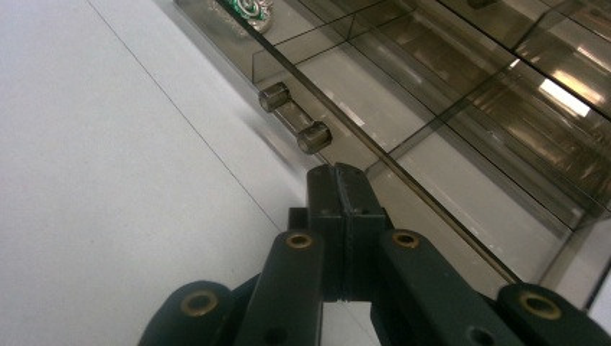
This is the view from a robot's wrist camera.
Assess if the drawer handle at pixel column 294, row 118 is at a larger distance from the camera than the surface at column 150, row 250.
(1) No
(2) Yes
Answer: (2) Yes
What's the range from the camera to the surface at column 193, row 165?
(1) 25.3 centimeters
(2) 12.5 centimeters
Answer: (2) 12.5 centimeters
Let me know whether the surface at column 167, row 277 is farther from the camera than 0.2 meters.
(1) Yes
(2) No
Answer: (2) No
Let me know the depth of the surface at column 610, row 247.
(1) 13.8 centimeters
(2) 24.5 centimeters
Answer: (1) 13.8 centimeters
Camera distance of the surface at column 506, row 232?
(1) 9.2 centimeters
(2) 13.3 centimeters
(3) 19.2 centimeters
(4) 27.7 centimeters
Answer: (2) 13.3 centimeters
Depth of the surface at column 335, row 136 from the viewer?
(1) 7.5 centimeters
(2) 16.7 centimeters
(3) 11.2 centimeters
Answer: (3) 11.2 centimeters
